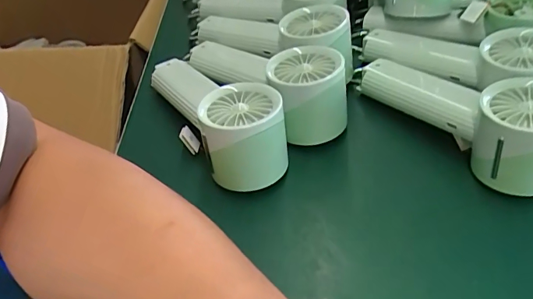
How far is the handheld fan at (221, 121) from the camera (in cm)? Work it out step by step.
Edge pixels: (175, 58), (261, 189)
Actual size: about 13.3 cm
Size in the image = sqrt((261 - 175)^2 + (189 - 58)^2) = 157 px
Focal length: about 440 px
Distance from the camera = focal length * actual size / size in the image = 440 * 13.3 / 157 = 37.3 cm
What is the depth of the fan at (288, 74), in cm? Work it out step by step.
Edge pixels: (191, 65), (345, 70)
Actual size: about 13.7 cm
Size in the image = sqrt((345 - 191)^2 + (70 - 65)^2) = 154 px
Distance from the camera = focal length * actual size / size in the image = 440 * 13.7 / 154 = 39.1 cm
